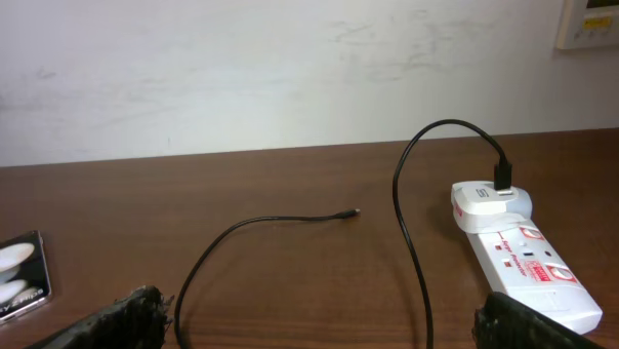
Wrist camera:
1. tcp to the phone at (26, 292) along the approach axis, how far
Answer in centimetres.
20.3
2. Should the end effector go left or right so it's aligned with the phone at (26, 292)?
left
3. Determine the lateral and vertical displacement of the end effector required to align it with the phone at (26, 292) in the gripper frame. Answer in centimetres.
32.6 left, 18.4 down
